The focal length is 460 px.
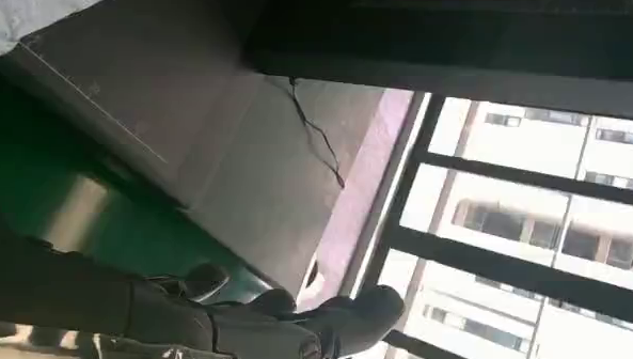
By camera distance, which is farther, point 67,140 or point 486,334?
point 486,334

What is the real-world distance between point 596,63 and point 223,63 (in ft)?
0.908

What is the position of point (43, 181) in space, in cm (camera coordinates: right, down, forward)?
(-19.3, 0.1, 30.9)

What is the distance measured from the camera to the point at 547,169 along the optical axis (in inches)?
109.02

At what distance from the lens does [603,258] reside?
2506 mm

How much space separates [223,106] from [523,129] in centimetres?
284.6

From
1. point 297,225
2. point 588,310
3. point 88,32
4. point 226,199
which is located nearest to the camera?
point 88,32

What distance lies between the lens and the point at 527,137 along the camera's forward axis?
289.0 cm

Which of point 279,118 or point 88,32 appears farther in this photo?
point 279,118

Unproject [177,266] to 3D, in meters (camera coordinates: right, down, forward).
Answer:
(-0.142, 0.089, 0.461)

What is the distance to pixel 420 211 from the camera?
2.958 metres

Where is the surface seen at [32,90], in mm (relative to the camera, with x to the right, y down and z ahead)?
(-173, -55, 268)

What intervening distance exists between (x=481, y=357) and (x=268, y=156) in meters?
2.410

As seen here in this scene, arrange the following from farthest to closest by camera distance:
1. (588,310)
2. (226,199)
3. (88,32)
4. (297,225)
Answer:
(588,310) > (297,225) > (226,199) > (88,32)

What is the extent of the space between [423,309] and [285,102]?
2443mm

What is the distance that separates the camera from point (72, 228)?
0.338m

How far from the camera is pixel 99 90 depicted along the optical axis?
29.8 centimetres

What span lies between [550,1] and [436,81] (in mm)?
88

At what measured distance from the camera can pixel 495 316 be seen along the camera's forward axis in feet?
8.517

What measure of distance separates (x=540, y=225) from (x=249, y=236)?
8.273 ft

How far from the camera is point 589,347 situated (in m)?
2.370

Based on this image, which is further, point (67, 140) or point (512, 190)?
point (512, 190)

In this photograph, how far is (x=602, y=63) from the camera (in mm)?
292
